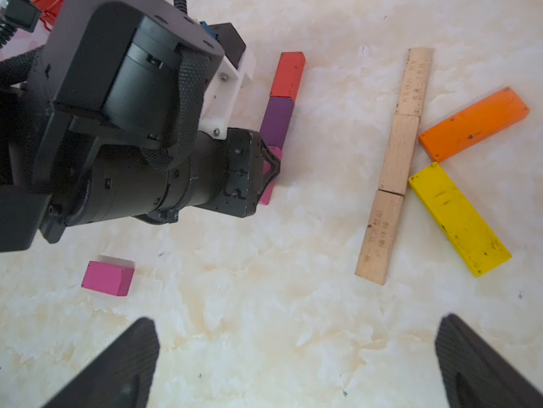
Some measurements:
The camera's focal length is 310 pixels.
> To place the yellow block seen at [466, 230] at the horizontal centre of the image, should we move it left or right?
left
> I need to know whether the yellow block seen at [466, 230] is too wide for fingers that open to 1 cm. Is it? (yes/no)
Yes
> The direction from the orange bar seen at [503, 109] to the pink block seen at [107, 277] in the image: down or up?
down
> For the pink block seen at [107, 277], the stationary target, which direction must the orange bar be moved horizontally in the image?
left
